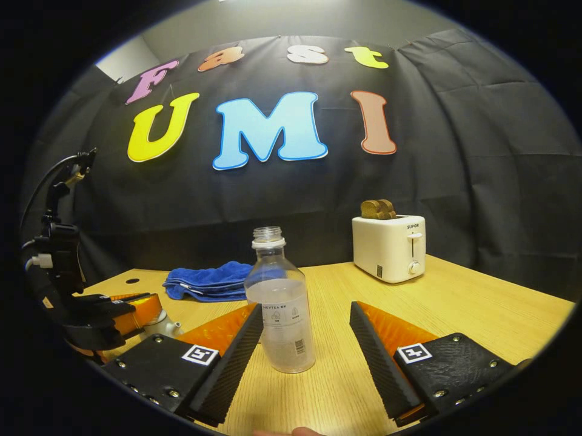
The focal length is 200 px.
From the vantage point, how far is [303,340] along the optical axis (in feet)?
0.499

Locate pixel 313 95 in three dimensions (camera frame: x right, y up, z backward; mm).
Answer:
(72, 502, -567)

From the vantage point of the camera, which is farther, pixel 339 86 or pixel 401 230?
pixel 339 86

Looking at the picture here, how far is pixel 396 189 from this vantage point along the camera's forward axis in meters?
0.573

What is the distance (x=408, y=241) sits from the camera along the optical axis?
0.360 m

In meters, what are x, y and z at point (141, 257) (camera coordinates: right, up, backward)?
(-0.612, -0.171, -0.597)

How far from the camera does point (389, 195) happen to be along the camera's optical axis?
57.4 cm

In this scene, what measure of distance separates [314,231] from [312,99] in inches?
20.77

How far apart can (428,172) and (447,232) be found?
0.891 feet

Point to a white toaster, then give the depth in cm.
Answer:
[390,249], 37.2 cm

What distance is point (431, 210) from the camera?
0.570 meters

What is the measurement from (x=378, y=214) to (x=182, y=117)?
2.597ft

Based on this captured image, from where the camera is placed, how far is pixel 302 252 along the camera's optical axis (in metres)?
0.581

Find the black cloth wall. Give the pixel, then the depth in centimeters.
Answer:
(463, 181), 56.8 centimeters

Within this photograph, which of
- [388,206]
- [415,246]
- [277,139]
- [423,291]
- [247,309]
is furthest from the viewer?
[277,139]

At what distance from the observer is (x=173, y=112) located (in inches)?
22.56

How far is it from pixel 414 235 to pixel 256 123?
1.952 ft

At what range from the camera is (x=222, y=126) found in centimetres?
57.5

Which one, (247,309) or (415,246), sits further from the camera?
(415,246)
